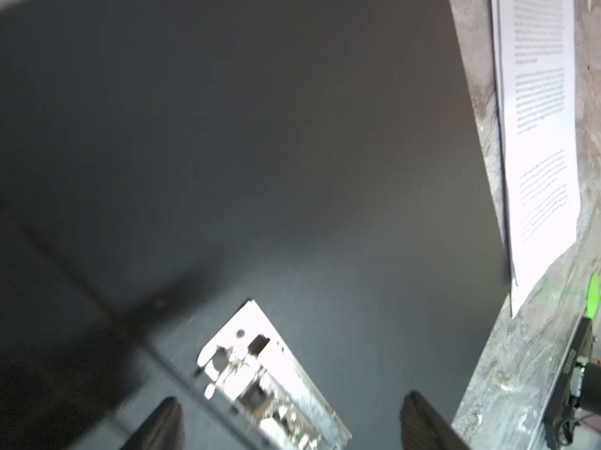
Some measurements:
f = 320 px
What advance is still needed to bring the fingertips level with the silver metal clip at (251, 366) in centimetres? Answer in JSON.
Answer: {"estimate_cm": 3.0}
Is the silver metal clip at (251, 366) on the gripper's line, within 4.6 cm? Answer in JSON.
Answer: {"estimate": true}
